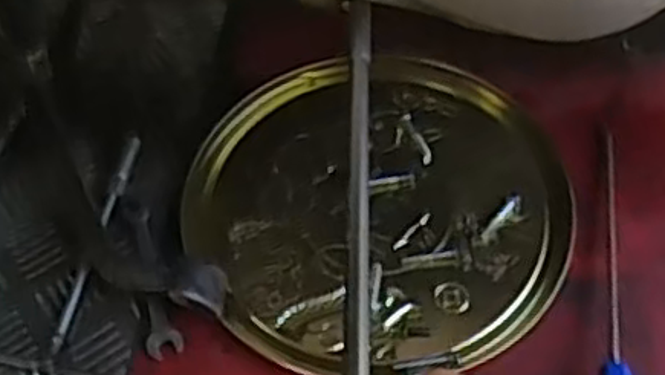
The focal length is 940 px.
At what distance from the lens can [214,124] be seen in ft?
2.30

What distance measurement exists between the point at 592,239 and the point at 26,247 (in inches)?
15.25

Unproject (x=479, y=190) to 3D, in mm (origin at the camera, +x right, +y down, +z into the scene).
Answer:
(102, 2, 659)

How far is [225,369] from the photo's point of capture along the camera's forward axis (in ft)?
1.97

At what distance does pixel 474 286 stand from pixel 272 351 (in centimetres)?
13.8

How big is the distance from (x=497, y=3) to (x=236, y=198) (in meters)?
0.29

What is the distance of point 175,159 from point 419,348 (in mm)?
230

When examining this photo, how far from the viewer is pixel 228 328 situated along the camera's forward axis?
1.999 ft

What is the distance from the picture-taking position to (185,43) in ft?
2.50

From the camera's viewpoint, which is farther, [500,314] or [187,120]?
[187,120]

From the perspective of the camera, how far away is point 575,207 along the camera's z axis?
0.65 m

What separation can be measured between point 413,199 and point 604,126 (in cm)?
15.5

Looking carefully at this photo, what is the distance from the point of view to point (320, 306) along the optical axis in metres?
0.61

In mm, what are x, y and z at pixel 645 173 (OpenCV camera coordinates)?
(221, -10, 669)

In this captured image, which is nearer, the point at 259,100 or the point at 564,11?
the point at 564,11

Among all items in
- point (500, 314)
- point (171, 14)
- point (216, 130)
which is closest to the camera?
point (500, 314)

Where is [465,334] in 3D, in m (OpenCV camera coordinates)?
(0.084, 0.093, 0.601)

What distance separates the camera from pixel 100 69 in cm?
75.4

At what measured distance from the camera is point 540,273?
62.2cm

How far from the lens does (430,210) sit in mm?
654

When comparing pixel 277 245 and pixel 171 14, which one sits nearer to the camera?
pixel 277 245

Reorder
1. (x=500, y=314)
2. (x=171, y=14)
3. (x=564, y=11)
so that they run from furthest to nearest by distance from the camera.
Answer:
(x=171, y=14) → (x=500, y=314) → (x=564, y=11)

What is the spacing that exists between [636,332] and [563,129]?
16.2 centimetres
